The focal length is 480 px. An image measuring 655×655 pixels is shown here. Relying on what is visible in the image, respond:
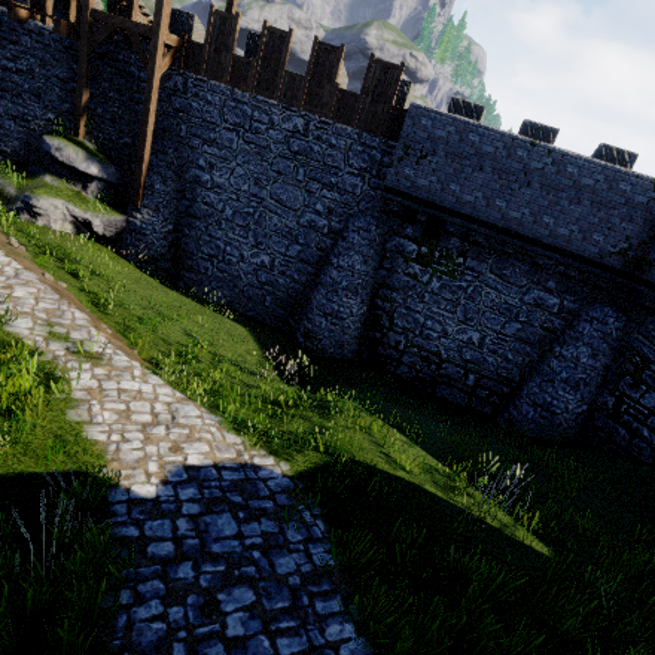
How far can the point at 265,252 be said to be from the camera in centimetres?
1872

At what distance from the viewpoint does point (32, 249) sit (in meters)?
14.8

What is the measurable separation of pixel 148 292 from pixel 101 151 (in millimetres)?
6730

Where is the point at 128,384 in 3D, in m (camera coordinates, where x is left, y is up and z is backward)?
(3.62, -1.05, -8.79)

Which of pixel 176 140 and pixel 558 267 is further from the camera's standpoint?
pixel 176 140

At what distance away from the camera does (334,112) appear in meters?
16.4

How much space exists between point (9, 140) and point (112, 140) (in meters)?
3.91

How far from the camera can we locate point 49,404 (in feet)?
25.1

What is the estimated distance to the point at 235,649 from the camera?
4937 millimetres

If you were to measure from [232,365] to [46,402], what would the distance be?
6159mm

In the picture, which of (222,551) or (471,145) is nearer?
(222,551)

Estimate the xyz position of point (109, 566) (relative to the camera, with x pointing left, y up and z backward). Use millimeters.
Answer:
(2386, -2619, -5180)

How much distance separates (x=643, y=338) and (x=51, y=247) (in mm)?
18636

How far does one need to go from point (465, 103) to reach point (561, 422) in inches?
483

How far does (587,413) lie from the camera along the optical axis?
15.1 meters

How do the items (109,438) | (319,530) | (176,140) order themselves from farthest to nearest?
1. (176,140)
2. (109,438)
3. (319,530)

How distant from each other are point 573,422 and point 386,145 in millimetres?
10847

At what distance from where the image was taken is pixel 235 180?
18370 mm

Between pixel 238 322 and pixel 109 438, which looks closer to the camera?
pixel 109 438

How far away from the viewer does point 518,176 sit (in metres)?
14.5

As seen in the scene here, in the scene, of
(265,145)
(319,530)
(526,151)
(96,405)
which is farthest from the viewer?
(265,145)

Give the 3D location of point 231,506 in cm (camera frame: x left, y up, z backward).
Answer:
(137, -256, -674)

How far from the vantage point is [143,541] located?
19.1 ft
